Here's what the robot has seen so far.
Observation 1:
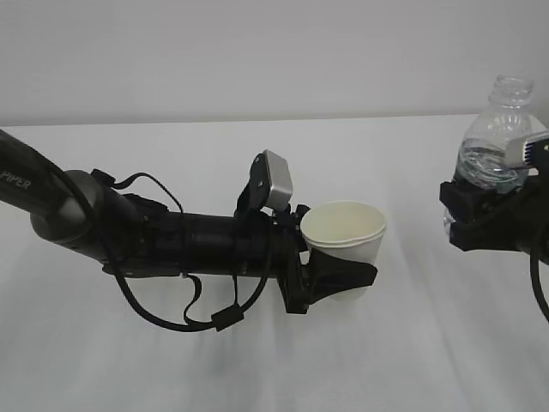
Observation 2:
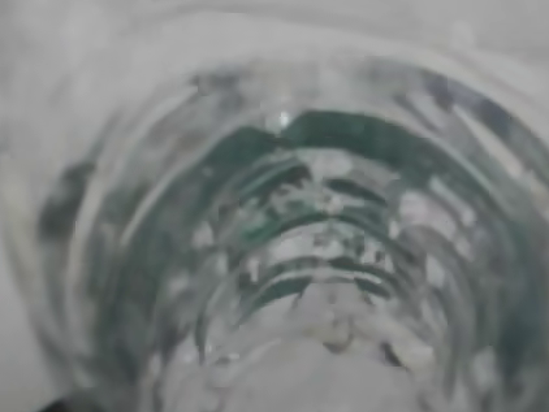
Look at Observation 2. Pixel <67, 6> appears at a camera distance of 0.38 m.
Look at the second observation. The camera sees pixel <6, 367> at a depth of 0.29 m.
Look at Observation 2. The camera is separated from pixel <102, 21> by 0.37 m.
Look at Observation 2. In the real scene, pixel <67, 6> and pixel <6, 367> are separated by 0.21 m, point to point.
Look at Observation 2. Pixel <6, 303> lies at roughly 0.31 m from the camera.
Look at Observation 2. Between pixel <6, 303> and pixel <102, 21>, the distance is 0.16 m.
